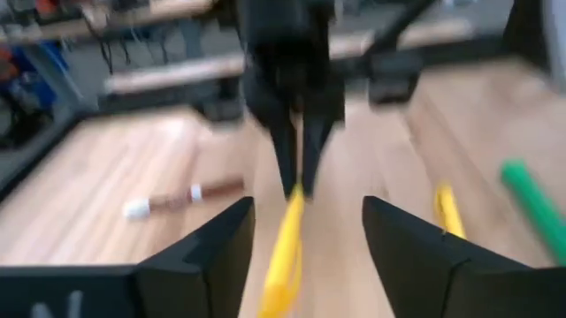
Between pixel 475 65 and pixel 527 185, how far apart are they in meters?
0.26

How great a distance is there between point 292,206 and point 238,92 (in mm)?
116

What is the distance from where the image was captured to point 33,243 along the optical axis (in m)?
0.31

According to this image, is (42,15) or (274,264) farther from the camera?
(42,15)

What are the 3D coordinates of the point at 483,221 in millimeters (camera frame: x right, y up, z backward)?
(168, -51, -241)

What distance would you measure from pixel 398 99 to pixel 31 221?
1.408 feet

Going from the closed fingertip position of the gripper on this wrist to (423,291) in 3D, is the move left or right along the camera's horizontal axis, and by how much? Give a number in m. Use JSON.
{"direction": "right", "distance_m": 0.023}

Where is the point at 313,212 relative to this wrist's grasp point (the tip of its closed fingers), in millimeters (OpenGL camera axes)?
(17, -31, -169)

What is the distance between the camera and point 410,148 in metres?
0.32

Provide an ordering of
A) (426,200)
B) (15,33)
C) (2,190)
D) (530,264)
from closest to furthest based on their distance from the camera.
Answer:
(530,264) → (426,200) → (2,190) → (15,33)

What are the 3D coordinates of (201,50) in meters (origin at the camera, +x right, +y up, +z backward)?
(-0.598, 0.788, -2.030)

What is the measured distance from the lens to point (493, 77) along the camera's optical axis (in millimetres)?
396

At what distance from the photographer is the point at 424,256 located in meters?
0.07

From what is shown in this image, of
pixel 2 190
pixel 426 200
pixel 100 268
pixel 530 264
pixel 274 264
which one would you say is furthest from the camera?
pixel 2 190

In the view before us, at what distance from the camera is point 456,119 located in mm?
343

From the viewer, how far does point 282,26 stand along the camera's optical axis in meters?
0.18

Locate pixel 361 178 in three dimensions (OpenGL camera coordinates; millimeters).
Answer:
(80, -18, -301)

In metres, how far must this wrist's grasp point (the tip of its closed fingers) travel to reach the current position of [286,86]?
0.14

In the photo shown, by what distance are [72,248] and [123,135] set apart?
0.21 meters

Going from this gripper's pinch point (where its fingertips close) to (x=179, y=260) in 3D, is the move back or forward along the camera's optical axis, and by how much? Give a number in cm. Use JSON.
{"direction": "back", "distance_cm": 4.9}

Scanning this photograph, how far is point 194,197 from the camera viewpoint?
1.037ft

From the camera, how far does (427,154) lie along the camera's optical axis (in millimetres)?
310

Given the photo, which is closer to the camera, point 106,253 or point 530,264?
point 530,264

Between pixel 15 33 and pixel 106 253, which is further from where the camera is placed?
pixel 15 33

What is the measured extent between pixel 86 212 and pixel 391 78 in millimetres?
357

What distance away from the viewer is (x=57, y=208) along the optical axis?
350 mm
